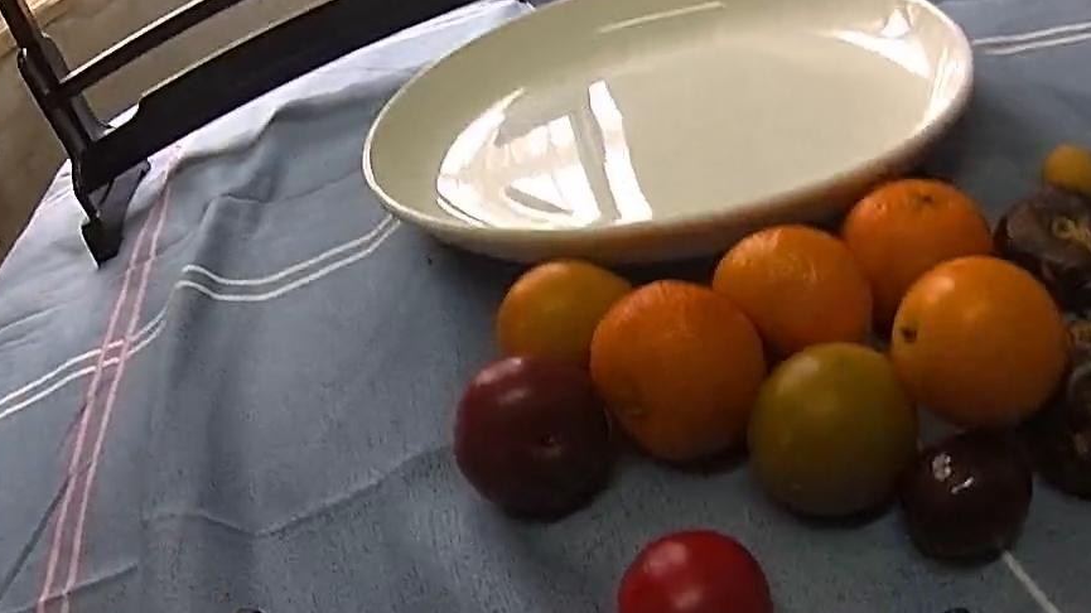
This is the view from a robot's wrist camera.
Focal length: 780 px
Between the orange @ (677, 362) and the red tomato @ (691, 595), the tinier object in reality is the red tomato.
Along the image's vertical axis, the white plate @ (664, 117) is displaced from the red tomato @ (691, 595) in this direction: up.
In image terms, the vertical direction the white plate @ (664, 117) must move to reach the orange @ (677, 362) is down.
